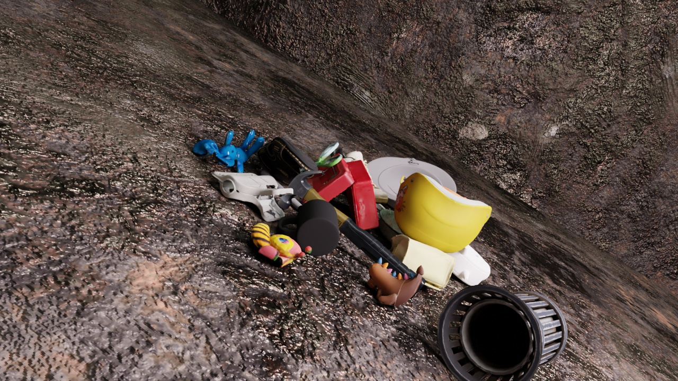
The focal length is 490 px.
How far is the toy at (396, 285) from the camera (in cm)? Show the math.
Edge pixels: (367, 283), (421, 283)
True size ≈ 9.6 cm
Size in pixels = 421 - 367 = 54 px
Distance from the camera = focal length · true size / size in pixels = 490 · 9.6 / 54 = 87.1 cm
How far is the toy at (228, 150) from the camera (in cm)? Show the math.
Edge pixels: (193, 146), (261, 146)
True size ≈ 14.6 cm
Size in pixels = 261 - 193 = 68 px
Distance from the camera = focal length · true size / size in pixels = 490 · 14.6 / 68 = 105.2 cm
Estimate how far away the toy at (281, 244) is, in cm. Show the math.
Edge pixels: (252, 226), (302, 257)
True size ≈ 9.8 cm
Size in pixels = √((302 - 252)² + (257 - 226)²) = 59 px
Distance from the camera = focal length · true size / size in pixels = 490 · 9.8 / 59 = 81.4 cm
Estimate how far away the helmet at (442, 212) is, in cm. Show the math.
Edge pixels: (397, 195), (478, 234)
True size ≈ 20.5 cm
Size in pixels = √((478 - 397)² + (234 - 195)²) = 90 px
Distance from the camera = focal length · true size / size in pixels = 490 · 20.5 / 90 = 111.6 cm
